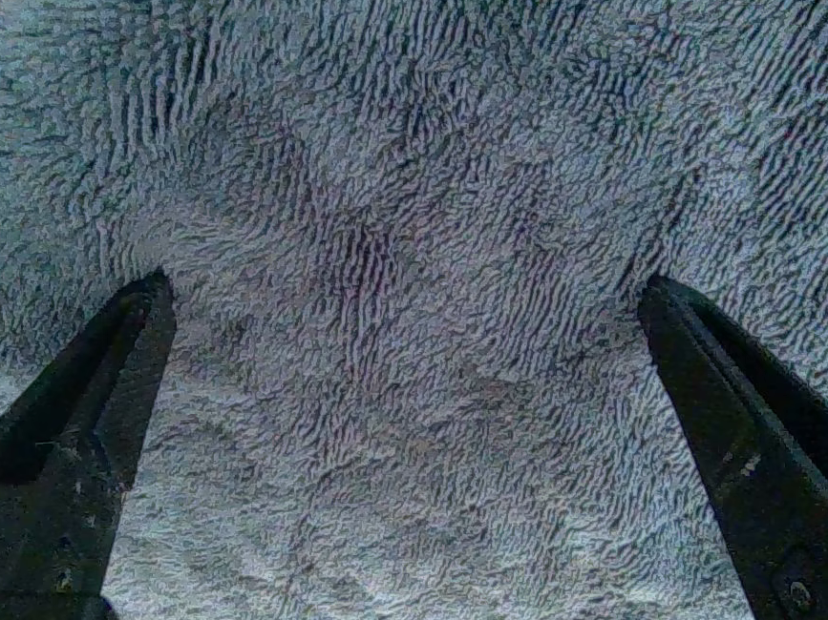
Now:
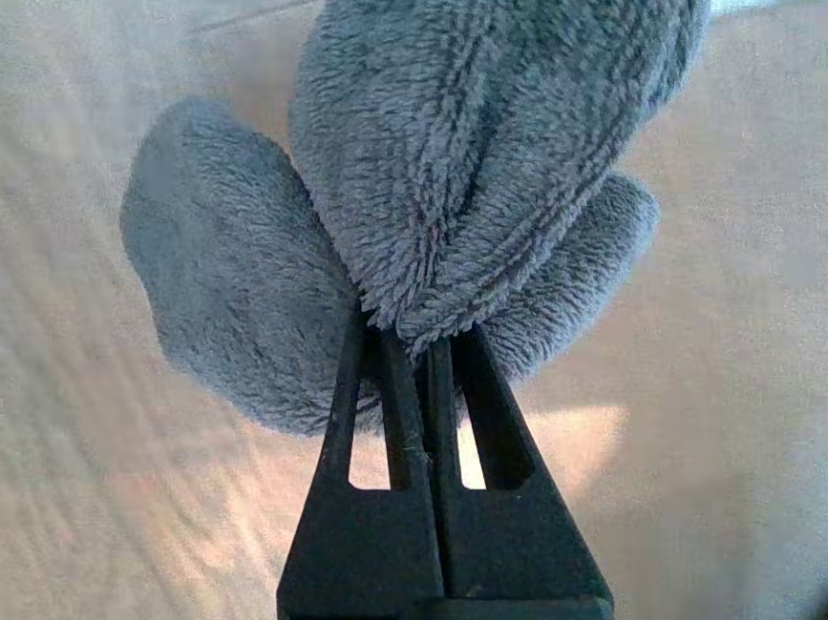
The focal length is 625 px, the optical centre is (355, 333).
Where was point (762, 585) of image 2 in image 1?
out of view
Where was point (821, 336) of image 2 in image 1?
out of view
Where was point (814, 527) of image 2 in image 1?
out of view
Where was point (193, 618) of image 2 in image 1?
out of view
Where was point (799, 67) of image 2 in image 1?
out of view
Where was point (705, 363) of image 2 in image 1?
out of view
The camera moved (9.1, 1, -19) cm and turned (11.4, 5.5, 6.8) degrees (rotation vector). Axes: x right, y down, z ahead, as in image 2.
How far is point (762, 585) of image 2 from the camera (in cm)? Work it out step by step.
Same point in image 1: out of view, so can't triangulate
Depth by eye ≈ 45.2 cm
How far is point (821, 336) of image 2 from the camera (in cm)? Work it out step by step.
Same point in image 1: out of view, so can't triangulate
Depth by eye ≈ 36.9 cm
